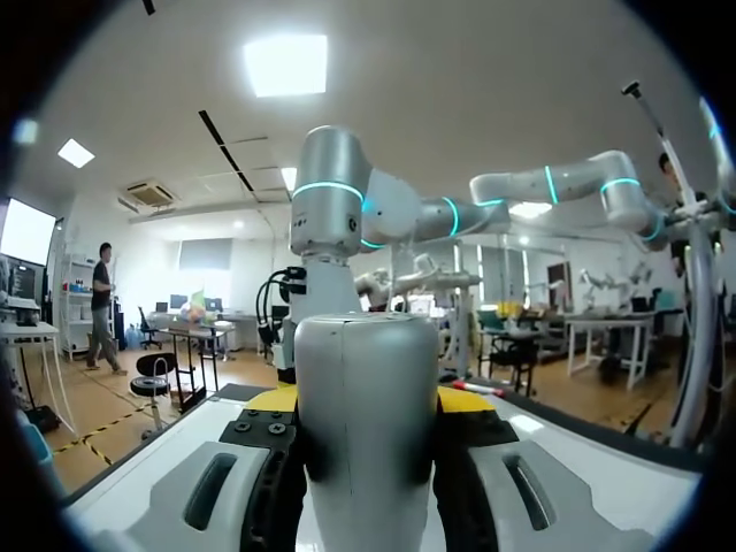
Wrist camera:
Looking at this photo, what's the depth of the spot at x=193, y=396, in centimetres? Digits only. 154.3
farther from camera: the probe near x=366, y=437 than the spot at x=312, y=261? No
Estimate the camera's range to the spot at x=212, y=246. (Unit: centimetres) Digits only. 421.3
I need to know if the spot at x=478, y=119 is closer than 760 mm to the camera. No
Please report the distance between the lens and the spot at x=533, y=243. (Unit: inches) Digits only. 172.8
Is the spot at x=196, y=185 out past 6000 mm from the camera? No
